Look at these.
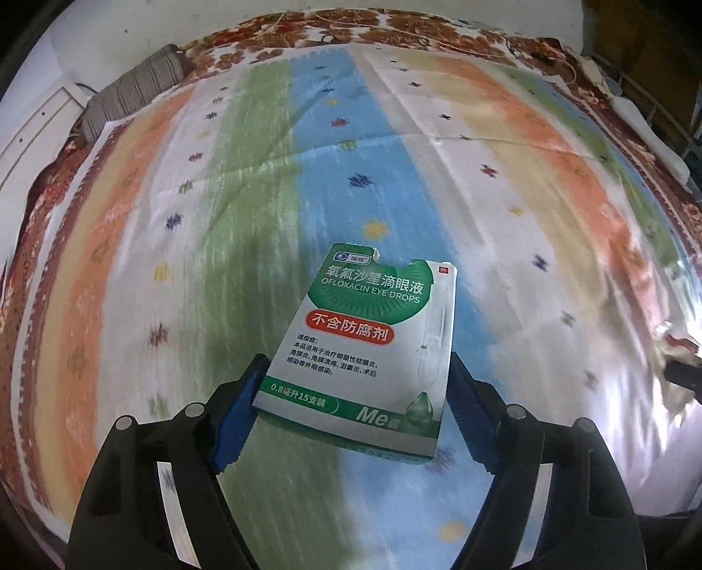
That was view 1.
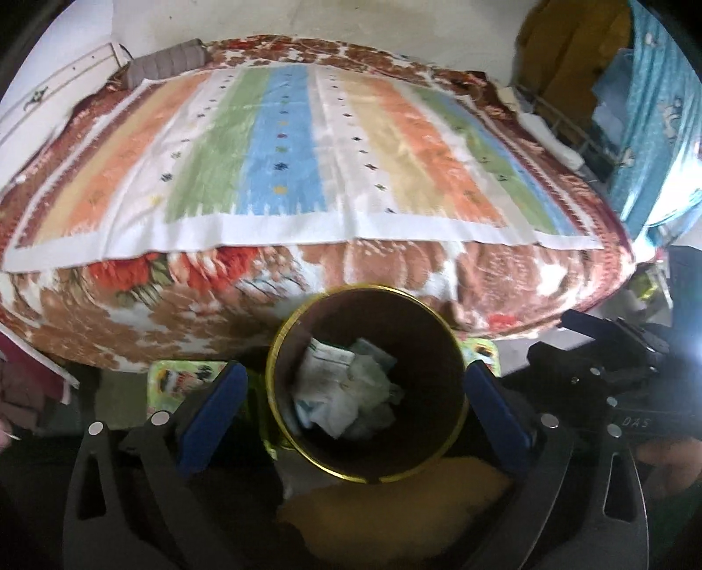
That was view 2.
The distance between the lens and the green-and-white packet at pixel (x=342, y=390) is 0.404 m.
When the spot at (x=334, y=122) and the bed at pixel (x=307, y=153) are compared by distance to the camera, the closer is the bed at pixel (x=307, y=153).
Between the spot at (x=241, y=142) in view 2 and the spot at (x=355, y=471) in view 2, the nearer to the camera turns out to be the spot at (x=355, y=471) in view 2.
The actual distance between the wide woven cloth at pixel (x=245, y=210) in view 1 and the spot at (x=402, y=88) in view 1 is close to 0.303 m.
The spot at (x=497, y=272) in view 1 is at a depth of 0.188 m.
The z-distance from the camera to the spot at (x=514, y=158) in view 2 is 0.613 m.
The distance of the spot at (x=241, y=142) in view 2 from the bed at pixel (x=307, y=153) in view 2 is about 0.119 m.
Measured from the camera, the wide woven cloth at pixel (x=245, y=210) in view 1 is 0.218 m away.
